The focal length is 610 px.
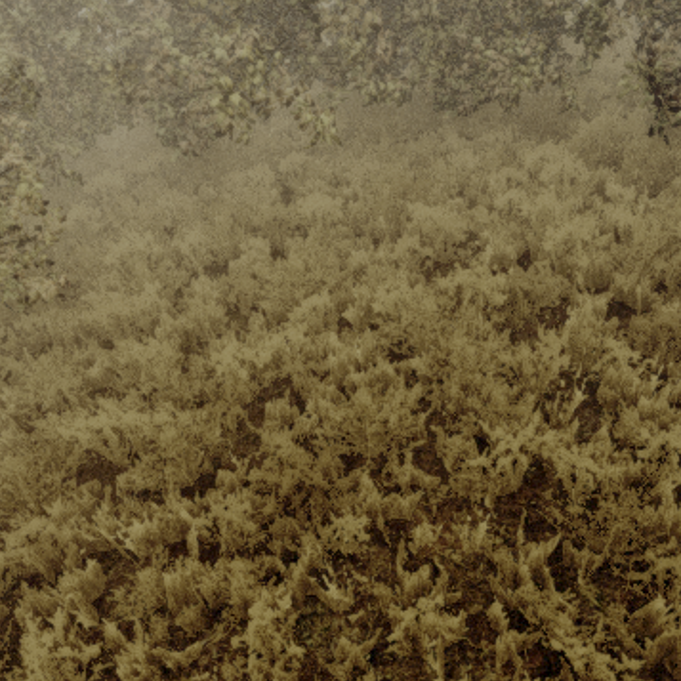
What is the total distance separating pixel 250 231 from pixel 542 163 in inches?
149

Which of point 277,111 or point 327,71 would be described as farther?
point 277,111

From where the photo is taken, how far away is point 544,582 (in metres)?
4.07

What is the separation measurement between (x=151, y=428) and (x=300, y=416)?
4.05 ft

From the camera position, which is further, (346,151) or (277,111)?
(277,111)

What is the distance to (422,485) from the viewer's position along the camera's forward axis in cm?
479

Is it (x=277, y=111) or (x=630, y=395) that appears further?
(x=277, y=111)

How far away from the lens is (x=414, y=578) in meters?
3.86

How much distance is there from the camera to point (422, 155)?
868 cm

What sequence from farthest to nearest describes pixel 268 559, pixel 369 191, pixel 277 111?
pixel 277 111, pixel 369 191, pixel 268 559

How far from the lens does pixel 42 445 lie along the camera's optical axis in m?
5.18

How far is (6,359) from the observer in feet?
19.7

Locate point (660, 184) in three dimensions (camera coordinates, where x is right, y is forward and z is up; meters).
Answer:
(3.83, 7.53, 1.90)

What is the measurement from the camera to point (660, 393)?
502 centimetres

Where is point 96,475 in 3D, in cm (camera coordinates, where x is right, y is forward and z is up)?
(-214, 524, -117)

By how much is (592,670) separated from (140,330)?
5187 millimetres

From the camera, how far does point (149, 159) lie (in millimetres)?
9007

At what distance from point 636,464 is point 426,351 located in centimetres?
191

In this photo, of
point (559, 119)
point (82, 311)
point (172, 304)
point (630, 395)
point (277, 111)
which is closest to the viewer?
point (630, 395)

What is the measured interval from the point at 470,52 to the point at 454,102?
1.12m

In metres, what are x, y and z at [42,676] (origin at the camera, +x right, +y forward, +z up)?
(-1.73, 3.53, -1.94)

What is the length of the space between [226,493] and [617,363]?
334 cm

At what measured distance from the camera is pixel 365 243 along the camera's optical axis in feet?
24.4
